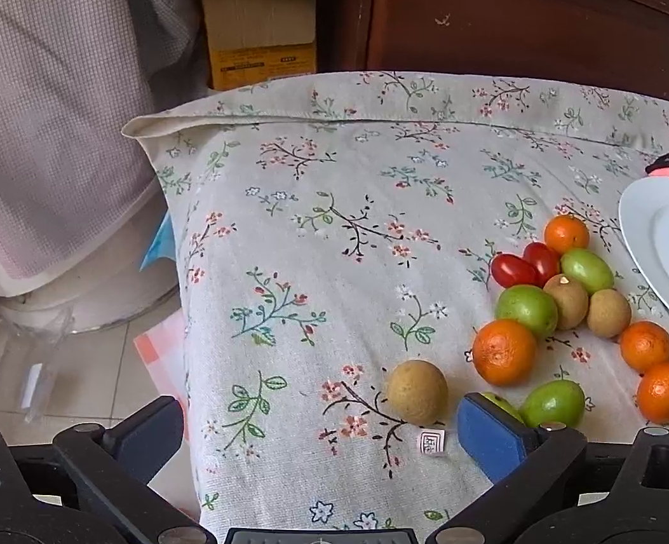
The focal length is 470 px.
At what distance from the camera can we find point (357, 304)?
24.7cm

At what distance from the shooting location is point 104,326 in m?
0.608

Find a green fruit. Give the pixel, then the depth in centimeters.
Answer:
(554, 404), 17.9 centimeters

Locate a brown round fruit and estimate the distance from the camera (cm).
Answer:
(418,393), 18.9 cm

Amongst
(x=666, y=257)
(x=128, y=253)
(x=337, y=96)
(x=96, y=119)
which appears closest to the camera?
(x=666, y=257)

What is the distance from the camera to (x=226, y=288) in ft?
0.827

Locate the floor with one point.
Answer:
[87, 356]

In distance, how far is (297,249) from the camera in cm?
27.2

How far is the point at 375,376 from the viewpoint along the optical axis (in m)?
0.217

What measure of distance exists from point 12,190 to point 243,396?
387 mm

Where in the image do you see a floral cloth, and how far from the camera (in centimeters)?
(297, 242), 27.5 centimeters

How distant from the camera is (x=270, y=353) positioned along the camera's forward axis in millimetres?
225

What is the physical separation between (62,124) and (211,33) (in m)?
0.196

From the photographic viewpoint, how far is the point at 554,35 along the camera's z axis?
39.5 centimetres

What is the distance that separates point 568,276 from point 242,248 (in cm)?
18.6

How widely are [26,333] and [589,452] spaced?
706 mm

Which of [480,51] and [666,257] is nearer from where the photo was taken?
[666,257]

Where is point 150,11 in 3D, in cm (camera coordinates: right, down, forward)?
(-19.0, -27.4, 41.5)

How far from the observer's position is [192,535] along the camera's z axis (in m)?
0.060

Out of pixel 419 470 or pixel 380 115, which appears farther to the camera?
pixel 380 115

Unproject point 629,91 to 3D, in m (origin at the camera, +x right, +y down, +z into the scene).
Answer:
(0.346, -0.213, 0.448)

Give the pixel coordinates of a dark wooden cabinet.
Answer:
(513, 7)
